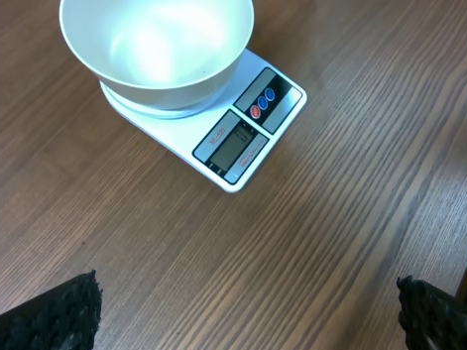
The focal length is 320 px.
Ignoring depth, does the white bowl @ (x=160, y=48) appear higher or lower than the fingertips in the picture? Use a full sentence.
The white bowl @ (x=160, y=48) is higher in the picture.

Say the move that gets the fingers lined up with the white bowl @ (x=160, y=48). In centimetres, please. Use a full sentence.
The lateral and vertical move bringing the gripper in line with the white bowl is 10.3cm to the left and 4.7cm up.

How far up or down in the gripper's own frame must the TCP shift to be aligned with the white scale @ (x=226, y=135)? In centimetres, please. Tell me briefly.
It's 3.6cm down.

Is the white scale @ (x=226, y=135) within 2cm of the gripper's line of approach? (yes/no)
No

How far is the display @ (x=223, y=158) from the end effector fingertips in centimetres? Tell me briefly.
The separation between the fingertips and the display @ (x=223, y=158) measures 24.7cm.

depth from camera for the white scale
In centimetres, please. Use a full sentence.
Along the camera's viewing axis, the white scale is 34.1cm out.

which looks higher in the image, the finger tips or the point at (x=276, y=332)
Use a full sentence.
The finger tips are higher in the image.

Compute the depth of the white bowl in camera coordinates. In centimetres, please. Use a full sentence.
The distance between the lens and the white bowl is 34.4cm.

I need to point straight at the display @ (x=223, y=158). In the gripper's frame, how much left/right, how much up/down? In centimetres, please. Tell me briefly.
Move the gripper 3.4cm to the left and 5.5cm down.

